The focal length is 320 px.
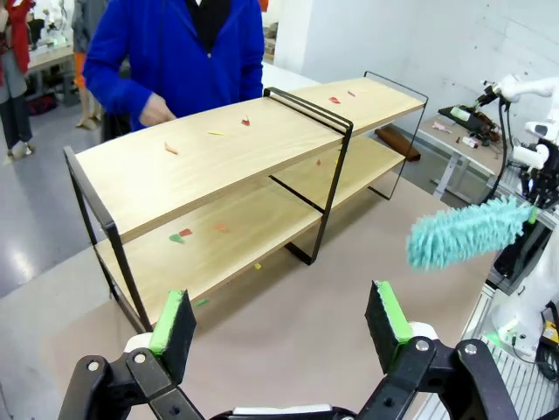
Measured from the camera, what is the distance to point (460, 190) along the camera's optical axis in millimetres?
2764

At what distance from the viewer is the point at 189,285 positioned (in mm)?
472

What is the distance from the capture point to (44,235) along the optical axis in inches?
65.09

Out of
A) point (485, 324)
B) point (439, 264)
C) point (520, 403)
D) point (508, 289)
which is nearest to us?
point (439, 264)

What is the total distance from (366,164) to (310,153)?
1.294 feet

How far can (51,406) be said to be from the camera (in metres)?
0.902

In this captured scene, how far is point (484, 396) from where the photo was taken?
0.213ft

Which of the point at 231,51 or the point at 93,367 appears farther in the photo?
the point at 231,51

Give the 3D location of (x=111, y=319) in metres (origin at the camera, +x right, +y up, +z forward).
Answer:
(-0.341, -0.213, 0.557)

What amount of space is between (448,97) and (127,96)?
3.323 metres

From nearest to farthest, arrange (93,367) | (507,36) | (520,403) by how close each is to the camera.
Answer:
(93,367) → (520,403) → (507,36)

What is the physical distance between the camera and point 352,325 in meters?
0.634

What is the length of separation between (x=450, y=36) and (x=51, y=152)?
4076 mm

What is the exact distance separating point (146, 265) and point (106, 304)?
20.5 centimetres

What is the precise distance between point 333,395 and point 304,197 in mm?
406

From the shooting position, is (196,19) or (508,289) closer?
(196,19)

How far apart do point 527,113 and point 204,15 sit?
322.3cm

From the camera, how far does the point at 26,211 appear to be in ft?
5.812

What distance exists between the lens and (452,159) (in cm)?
174.5

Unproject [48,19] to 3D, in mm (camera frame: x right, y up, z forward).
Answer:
(-2631, 2218, 2390)

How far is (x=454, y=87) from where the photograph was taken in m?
2.838

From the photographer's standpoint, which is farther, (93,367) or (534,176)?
(534,176)

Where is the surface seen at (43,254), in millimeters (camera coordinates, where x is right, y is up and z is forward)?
(-1449, -243, 1553)
